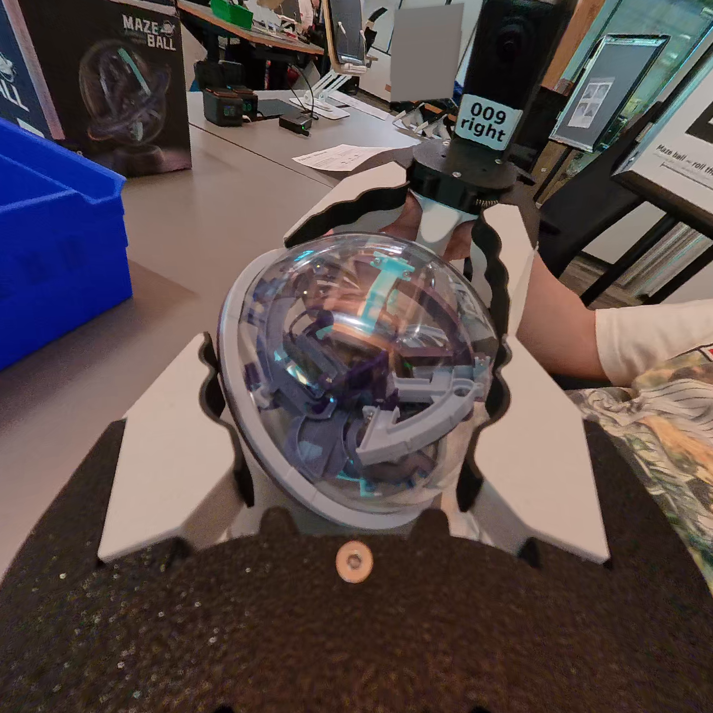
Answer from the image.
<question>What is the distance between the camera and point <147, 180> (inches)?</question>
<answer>16.1</answer>
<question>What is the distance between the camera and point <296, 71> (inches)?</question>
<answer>133.4</answer>
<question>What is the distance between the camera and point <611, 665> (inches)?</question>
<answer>1.6</answer>
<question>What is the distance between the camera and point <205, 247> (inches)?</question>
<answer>13.7</answer>
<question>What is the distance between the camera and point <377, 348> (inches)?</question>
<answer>4.7</answer>
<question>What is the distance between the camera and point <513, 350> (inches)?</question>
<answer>4.4</answer>
